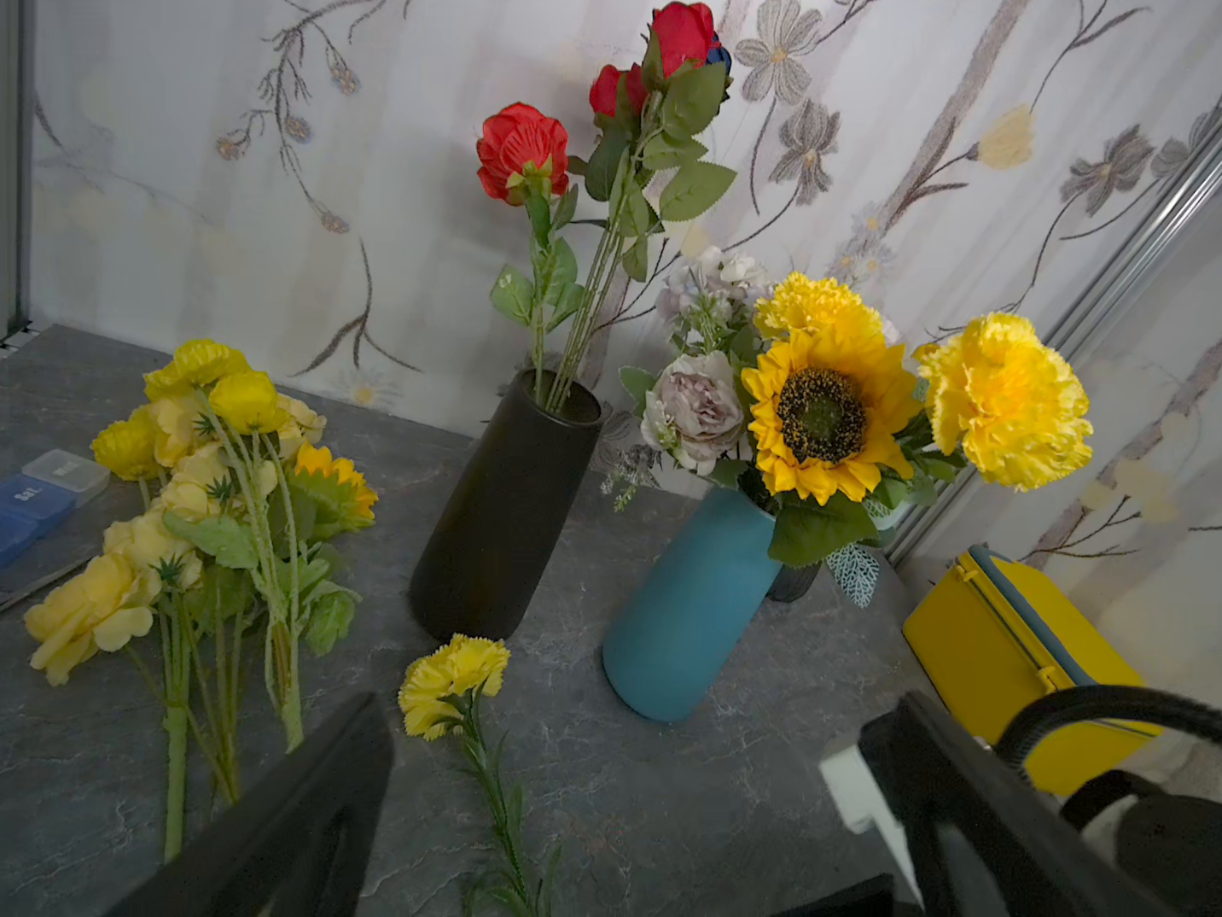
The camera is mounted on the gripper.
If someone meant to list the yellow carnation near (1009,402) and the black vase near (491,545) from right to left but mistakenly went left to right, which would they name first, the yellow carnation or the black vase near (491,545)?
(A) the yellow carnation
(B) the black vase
B
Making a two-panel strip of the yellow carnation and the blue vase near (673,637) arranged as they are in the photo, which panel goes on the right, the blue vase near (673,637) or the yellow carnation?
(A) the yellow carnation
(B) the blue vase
A
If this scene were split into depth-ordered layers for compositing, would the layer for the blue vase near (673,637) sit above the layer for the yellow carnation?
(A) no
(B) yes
A
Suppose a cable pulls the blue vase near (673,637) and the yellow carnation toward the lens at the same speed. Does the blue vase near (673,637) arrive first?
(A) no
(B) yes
A
